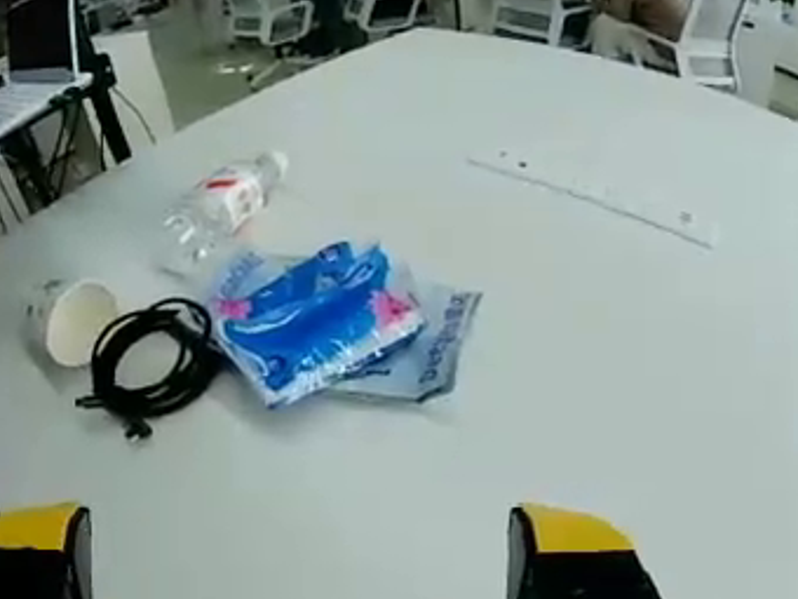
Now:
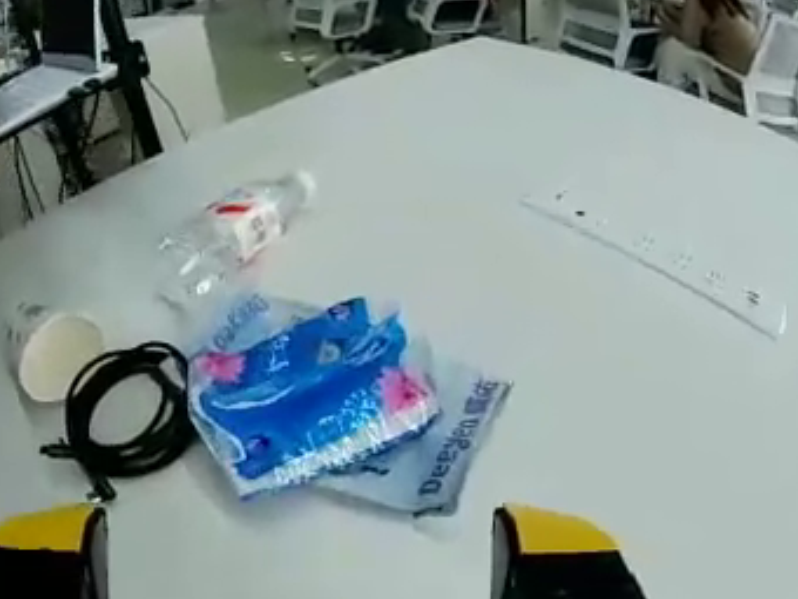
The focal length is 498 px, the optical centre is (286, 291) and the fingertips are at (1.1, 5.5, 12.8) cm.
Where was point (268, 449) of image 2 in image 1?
[286, 366]
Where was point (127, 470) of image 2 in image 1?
[156, 410]
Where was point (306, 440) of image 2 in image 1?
[316, 354]
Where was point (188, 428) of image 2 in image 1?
[213, 359]
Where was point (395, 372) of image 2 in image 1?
[382, 294]
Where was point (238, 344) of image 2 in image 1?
[242, 291]
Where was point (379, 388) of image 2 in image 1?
[371, 307]
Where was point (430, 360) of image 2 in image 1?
[411, 282]
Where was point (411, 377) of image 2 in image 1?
[397, 297]
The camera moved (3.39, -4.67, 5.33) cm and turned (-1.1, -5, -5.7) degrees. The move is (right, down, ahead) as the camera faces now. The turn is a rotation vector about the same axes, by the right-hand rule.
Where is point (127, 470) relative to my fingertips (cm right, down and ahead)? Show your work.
Same point in image 1: (156, 410)
Lens distortion: too large to triangulate
Depth ≈ 28.8 cm
Right of the camera ≈ -10.0 cm
Down from the camera ≈ 11.4 cm
Offset = (right, down, depth) - fingertips = (-10.0, 11.4, 28.8) - (1.1, 5.5, 12.8) = (-11.1, 5.9, 16.0) cm
Between the fingers? no
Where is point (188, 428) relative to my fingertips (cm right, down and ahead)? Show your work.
Same point in image 1: (213, 359)
Lens distortion: small
With the camera's turn undone = (213, 359) rotated by (1.1, 5, 5.7) degrees = (251, 343)
Parallax in y = 343 - 428 = -85 px
Pixels from centre = 343 - 291 = 52 px
Depth = (focal length * move down - pixels from centre * move ahead) / parallax = (498 * (-4.67) - 52 * 5.33) / (-85) = (-2325.66 - 277.16) / (-85) = -2602.82 / (-85) = 30.6 cm
Right of the camera ≈ -6.3 cm
Down from the camera ≈ 8.9 cm
Offset = (right, down, depth) - fingertips = (-6.3, 8.9, 30.6) - (1.1, 5.5, 12.8) = (-7.4, 3.4, 17.8) cm
Between the fingers? no
